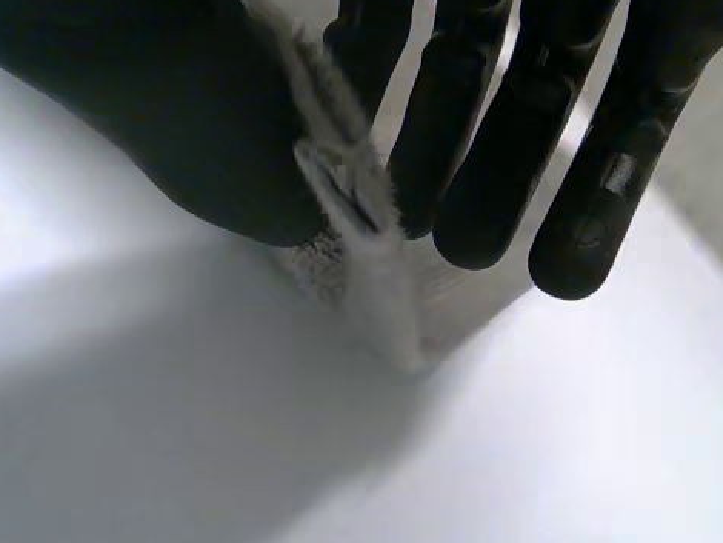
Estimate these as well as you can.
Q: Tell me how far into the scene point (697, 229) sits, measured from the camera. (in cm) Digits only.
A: 52.8
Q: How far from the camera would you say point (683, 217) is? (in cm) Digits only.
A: 53.2
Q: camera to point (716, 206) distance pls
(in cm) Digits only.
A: 51.6
